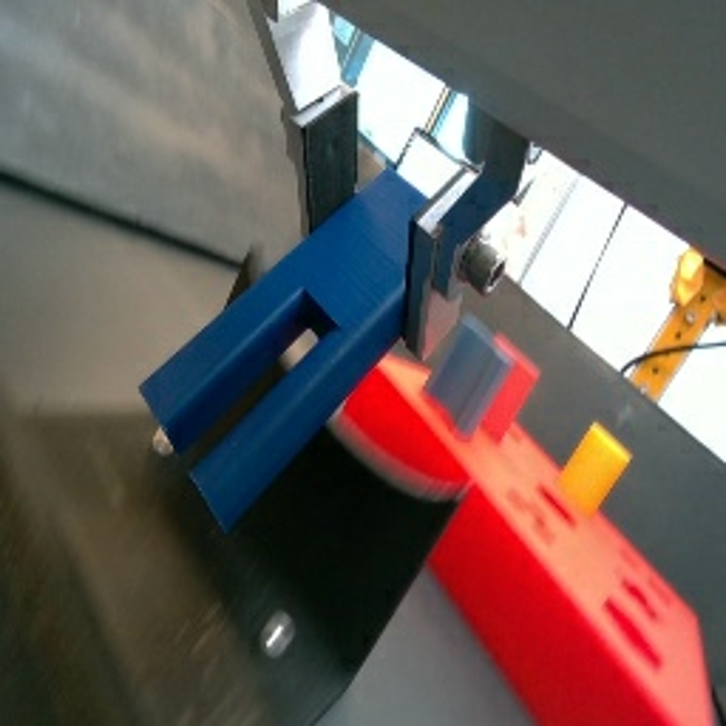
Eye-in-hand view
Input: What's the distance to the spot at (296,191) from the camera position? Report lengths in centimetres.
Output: 52.5cm.
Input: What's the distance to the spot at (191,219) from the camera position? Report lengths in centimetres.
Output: 38.0cm.
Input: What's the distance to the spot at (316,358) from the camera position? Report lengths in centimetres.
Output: 12.0cm.
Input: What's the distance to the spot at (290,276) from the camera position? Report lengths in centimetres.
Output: 13.5cm.
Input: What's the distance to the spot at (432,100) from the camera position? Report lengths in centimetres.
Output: 329.9cm.
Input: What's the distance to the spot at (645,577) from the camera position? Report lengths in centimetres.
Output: 34.9cm.
